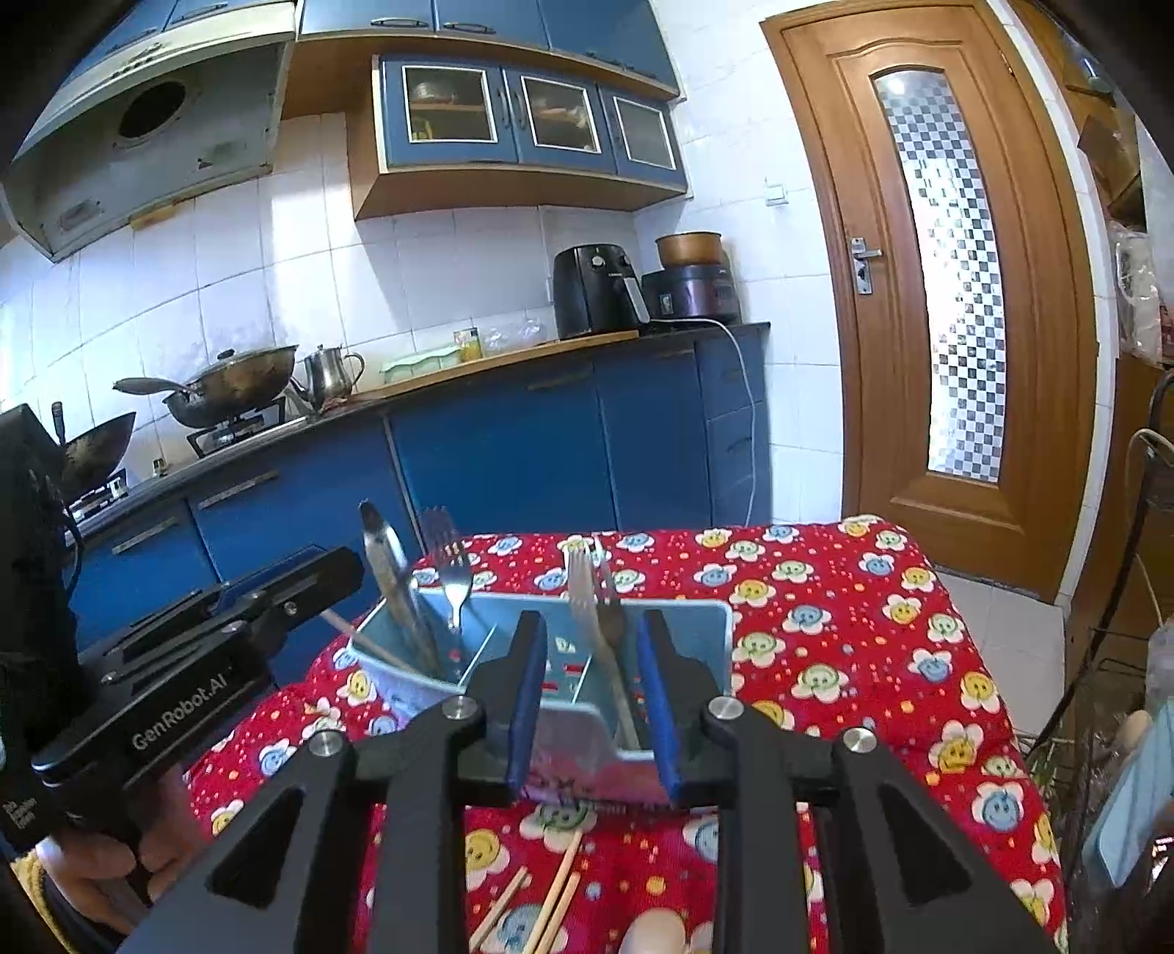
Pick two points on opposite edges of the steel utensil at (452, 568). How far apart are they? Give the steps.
Physical size ≈ 5.6 cm
Opposite edges: (434, 508), (463, 605)
Size in pixels = √((463 − 434)² + (605 − 508)²) = 101 px
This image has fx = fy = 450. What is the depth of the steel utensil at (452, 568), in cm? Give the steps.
Distance from the camera = focal length × physical size / size in pixels = 450 × 5.6 / 101 = 25.0 cm
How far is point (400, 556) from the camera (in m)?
0.25
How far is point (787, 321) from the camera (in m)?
1.31
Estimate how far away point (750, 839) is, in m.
0.05
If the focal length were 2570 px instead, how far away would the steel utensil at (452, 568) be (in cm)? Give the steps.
Distance from the camera = focal length × physical size / size in pixels = 2570 × 5.6 / 101 = 142.5 cm
